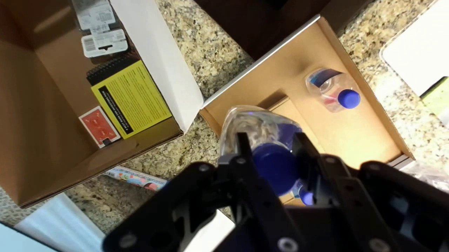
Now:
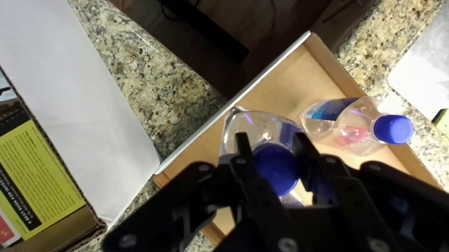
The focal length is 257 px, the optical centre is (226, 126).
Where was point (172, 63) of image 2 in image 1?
[215, 31]
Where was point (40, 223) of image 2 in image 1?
[132, 131]
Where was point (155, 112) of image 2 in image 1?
[201, 67]
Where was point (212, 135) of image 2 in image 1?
[239, 86]
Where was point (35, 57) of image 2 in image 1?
[149, 48]
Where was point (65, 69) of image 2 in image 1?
[158, 49]
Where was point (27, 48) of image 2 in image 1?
[146, 44]
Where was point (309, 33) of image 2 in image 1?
[319, 16]
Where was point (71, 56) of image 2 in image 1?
[157, 36]
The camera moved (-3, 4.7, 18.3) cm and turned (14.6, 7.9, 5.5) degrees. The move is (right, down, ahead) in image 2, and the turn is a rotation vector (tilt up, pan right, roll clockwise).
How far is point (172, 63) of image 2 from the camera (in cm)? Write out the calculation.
In image 1: (215, 31)
Lens distortion: small
Without the rotation = (215, 31) rotated by (-14.6, -7.9, -5.5) degrees = (175, 103)
Parallax in y = 103 - 63 = 40 px
Pixels from centre = 103 - 126 = -23 px
Depth = (focal length · move down - pixels from centre · move ahead) / parallax = (257 · 4.7 - (-23) · 18.3) / 40 = (1207.9 - (-420.9)) / 40 = 1628.8 / 40 = 40.7 cm
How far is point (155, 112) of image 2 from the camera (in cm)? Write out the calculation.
In image 1: (201, 67)
Lens distortion: small
Without the rotation = (201, 67) rotated by (-14.6, -7.9, -5.5) degrees = (163, 137)
Parallax in y = 137 - 112 = 25 px
Pixels from centre = 137 - 126 = 11 px
Depth = (focal length · move down - pixels from centre · move ahead) / parallax = (257 · 4.7 - 11 · 18.3) / 25 = (1207.9 - 201.3) / 25 = 1006.6 / 25 = 40.3 cm
